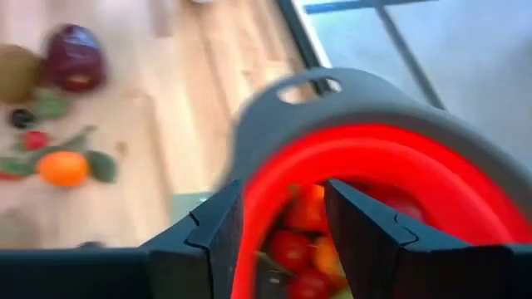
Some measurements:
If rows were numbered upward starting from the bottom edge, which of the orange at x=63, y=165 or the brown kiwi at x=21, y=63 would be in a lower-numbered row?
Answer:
the orange
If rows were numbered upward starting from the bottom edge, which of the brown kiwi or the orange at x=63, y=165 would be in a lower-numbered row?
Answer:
the orange
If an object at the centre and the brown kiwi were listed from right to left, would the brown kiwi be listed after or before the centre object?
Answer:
after
